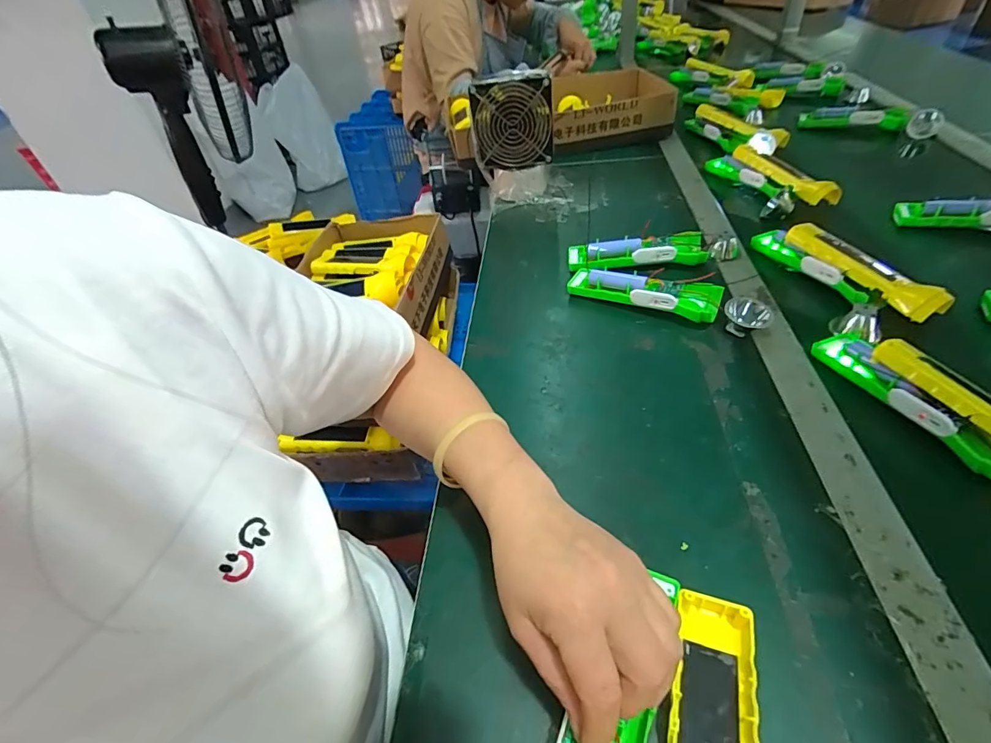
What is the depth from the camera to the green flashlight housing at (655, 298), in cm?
52.3
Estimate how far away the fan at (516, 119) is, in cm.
70.2
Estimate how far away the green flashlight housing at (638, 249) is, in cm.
58.2
